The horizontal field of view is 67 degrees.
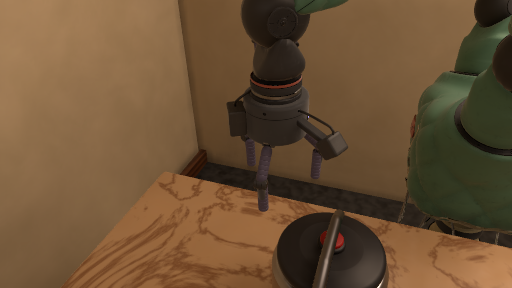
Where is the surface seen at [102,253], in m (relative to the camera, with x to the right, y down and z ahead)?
(-0.333, 0.238, 0.838)

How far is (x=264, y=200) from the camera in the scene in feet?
1.641

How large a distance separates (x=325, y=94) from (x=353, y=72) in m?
0.177

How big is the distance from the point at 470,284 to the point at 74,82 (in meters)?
1.312

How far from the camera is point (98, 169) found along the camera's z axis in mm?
1553

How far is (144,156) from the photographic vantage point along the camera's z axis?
1.844 m

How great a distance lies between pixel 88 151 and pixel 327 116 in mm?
1115

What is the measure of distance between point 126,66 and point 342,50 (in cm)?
94.1

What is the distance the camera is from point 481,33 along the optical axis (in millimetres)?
955

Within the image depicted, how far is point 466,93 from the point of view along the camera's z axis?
92.1 centimetres

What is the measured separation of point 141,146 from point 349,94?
1012mm

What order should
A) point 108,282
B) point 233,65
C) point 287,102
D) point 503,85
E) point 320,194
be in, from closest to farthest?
1. point 287,102
2. point 503,85
3. point 108,282
4. point 233,65
5. point 320,194

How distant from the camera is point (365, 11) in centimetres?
160.9

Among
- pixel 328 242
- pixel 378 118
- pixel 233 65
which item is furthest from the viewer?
pixel 233 65

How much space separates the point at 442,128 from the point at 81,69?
46.61 inches

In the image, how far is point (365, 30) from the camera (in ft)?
5.416

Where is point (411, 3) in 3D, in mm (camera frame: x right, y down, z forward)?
(618, -558, 1533)

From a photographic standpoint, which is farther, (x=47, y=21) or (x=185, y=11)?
(x=185, y=11)

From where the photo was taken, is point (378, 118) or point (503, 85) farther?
point (378, 118)

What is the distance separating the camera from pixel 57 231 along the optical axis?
55.21 inches

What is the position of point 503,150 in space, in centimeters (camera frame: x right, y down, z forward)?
(48.9, 1.3, 76.3)

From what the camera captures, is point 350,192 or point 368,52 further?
point 350,192

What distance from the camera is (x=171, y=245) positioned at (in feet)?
2.792
